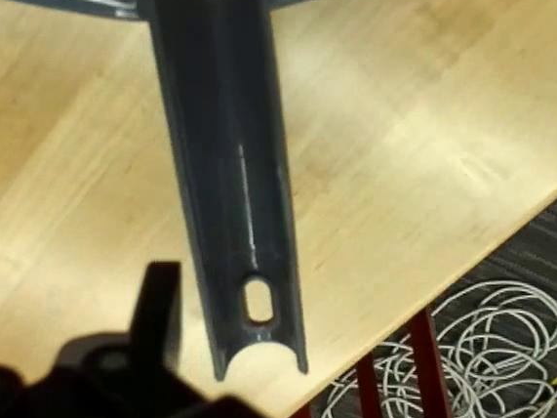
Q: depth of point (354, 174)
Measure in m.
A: 0.287 m or so.
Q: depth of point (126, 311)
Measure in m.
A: 0.323 m or so.
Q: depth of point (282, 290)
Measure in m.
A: 0.213 m or so.
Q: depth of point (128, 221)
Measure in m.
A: 0.296 m or so.
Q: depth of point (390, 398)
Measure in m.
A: 1.691 m or so.
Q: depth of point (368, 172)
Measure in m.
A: 0.287 m or so.
